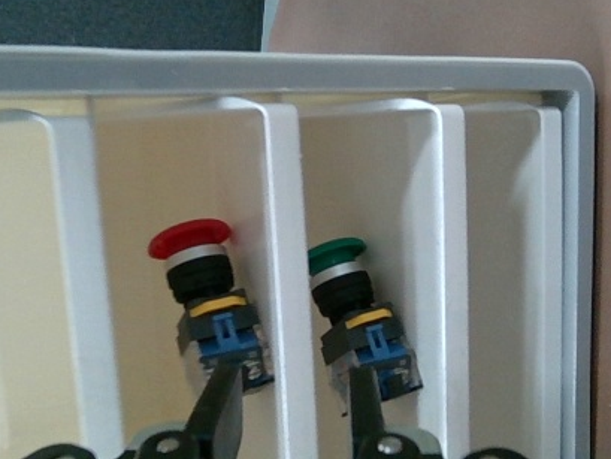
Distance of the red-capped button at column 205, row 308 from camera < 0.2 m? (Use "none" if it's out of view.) nope
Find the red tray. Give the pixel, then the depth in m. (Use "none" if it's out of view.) none
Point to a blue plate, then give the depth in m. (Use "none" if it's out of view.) none
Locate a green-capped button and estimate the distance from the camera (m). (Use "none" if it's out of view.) column 359, row 311, 0.264 m
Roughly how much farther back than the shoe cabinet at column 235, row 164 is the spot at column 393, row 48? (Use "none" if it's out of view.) none
